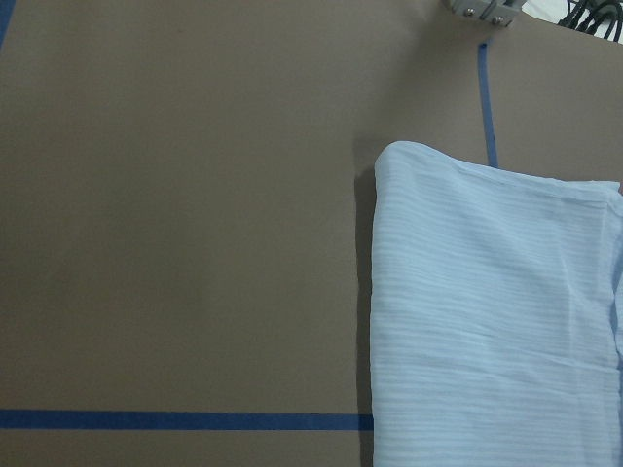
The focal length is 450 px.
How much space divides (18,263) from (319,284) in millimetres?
187

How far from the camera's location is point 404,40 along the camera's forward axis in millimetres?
413

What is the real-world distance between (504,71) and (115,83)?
1.147 ft

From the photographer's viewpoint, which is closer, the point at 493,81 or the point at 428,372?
the point at 428,372

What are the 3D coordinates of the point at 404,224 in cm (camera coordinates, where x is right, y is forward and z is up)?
(6.9, 33.6, 0.9)

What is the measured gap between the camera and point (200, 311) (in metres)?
0.288

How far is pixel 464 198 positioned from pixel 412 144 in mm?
65

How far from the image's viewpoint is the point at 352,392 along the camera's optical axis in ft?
0.980

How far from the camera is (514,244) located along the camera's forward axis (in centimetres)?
37.6

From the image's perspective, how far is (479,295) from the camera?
1.143 ft

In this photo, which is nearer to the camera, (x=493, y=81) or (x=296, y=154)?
(x=296, y=154)

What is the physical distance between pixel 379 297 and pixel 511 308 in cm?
11.4

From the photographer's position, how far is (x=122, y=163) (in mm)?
305

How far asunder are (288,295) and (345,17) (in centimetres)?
25.8

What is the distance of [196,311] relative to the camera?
0.288 meters

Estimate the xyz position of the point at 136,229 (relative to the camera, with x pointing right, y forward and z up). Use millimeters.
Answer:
(-114, 294, 5)

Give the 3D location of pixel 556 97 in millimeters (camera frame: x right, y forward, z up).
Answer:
(242, 448, 137)

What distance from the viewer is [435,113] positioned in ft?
1.298

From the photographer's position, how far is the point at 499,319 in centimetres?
34.6

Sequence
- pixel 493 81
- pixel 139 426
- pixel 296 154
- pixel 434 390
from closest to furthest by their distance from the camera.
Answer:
pixel 139 426 < pixel 434 390 < pixel 296 154 < pixel 493 81

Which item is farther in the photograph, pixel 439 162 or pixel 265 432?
pixel 439 162

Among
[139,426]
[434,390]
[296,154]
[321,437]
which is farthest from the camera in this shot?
[296,154]

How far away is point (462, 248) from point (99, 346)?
26.8 cm
